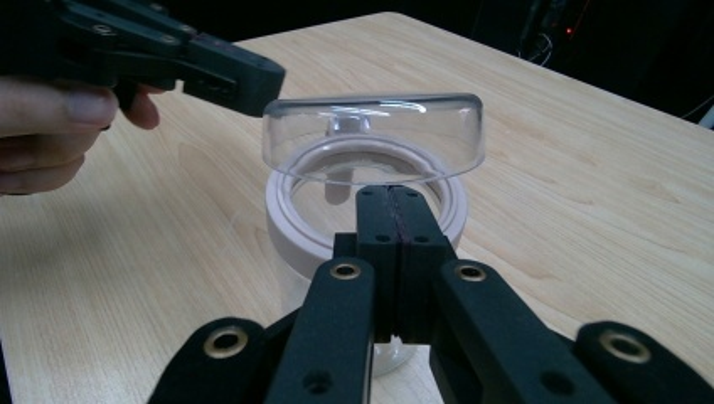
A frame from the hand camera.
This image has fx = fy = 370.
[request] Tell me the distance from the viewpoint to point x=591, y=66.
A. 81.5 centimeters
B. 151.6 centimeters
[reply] B
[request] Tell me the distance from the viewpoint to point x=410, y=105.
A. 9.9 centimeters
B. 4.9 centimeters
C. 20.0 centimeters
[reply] A
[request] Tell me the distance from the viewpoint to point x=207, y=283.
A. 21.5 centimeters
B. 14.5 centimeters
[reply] A
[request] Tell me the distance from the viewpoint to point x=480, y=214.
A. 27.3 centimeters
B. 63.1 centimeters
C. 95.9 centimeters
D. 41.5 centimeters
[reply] A
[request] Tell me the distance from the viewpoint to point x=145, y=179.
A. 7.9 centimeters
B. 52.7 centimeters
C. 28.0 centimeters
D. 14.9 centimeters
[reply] C
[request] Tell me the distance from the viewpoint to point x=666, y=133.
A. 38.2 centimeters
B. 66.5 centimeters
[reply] A
